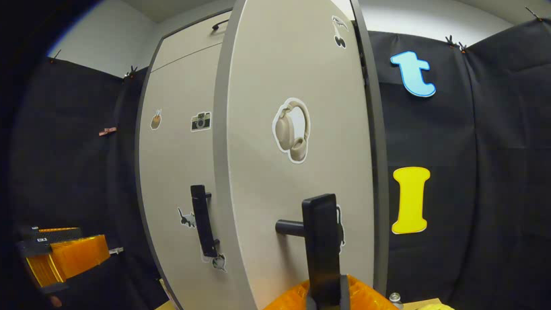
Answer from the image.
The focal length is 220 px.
farther from camera: point <262, 286> or point <393, 82>?
[A] point <393, 82>
[B] point <262, 286>
A

hey which is further back, point <471, 290> or point <318, 272>
[A] point <318, 272>
[B] point <471, 290>
B

Calculate the distance from point <471, 290> to point <393, 82>.
[A] 320 millimeters
[B] 1014 millimeters
[C] 1804 millimeters
[D] 569 millimeters
B

Out of point <467, 223> and point <320, 233>, which is closer in?
[A] point <467, 223>
[B] point <320, 233>
B

How long would a straight line from point <467, 223> to point <458, 308> be?
[A] 467 millimeters
[B] 247 millimeters
A

camera to point <458, 308> distance pls
[A] 615 millimeters
[B] 417 millimeters
B

Can you estimate how far point <262, 286> is from point <318, 272>?
[A] 72 millimeters
[B] 11 millimeters
[C] 20 millimeters
[D] 38 millimeters
D

